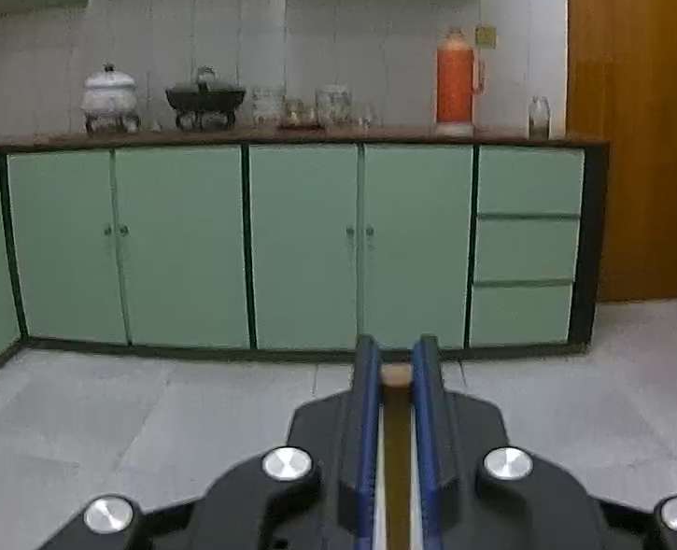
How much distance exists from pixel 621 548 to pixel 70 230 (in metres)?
2.16

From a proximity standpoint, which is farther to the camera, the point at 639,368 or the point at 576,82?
the point at 576,82

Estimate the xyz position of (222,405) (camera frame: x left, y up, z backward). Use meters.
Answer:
(0.370, -0.417, -1.773)

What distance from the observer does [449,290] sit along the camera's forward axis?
1965mm

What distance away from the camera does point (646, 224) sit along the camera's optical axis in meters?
2.46

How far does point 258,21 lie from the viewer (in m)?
2.24

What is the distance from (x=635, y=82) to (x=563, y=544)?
271.9 cm

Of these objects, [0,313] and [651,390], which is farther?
[0,313]

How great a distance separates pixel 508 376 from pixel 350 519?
1971 millimetres

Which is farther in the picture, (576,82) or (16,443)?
(576,82)

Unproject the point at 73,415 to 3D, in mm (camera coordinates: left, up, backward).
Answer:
(848, -458, -1661)

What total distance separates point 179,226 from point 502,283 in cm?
113.8

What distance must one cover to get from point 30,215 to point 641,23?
2.73 m

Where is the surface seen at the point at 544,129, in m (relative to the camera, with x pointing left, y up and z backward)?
(-0.708, 0.496, -1.843)

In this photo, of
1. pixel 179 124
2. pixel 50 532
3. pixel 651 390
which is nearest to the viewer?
pixel 50 532

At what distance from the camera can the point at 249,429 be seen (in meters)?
1.64

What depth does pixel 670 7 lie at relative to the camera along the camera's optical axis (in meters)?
2.15

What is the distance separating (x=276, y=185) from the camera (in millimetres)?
1876

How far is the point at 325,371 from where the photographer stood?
2017 mm

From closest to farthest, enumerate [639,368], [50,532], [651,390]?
1. [50,532]
2. [651,390]
3. [639,368]

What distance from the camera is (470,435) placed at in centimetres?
9.3

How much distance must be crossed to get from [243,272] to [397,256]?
533 millimetres

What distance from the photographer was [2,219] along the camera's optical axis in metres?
1.92
